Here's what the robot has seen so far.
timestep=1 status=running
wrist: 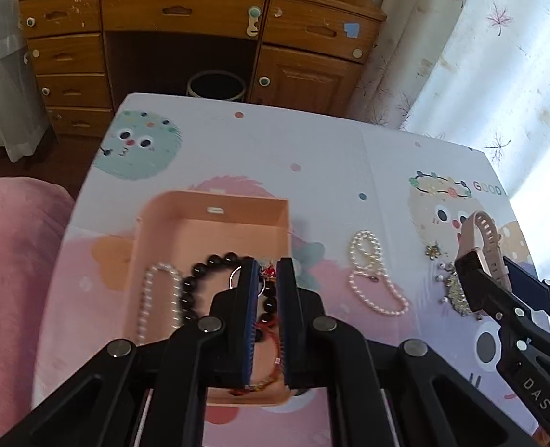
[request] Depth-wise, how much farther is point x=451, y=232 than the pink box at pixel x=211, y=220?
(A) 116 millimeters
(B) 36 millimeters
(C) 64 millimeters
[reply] C
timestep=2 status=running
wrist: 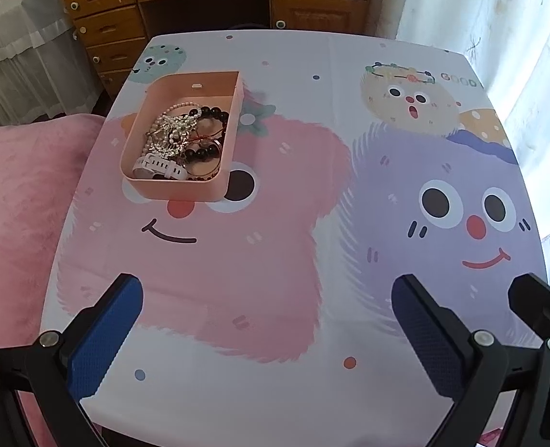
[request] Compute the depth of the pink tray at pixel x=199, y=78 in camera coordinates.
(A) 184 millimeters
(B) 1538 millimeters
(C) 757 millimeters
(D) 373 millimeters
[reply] D
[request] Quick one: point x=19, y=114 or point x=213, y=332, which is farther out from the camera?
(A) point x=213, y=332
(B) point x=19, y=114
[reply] B
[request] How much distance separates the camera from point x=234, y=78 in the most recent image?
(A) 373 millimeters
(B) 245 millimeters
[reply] A
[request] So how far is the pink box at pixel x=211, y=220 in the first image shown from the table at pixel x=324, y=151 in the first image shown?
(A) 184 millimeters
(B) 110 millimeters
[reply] A
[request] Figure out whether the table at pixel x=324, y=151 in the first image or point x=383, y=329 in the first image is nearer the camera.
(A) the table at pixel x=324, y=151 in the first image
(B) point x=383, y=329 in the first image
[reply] B
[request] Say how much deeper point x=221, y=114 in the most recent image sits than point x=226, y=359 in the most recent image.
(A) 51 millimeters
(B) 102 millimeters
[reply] B
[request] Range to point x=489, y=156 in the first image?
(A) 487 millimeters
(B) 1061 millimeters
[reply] A
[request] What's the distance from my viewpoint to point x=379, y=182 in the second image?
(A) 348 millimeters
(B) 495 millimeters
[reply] A
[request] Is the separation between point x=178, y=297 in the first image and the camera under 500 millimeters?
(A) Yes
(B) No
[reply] A
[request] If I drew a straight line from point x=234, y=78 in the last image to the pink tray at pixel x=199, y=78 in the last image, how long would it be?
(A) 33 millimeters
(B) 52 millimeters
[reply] B
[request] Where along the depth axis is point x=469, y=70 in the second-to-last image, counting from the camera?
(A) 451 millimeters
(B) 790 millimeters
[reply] A
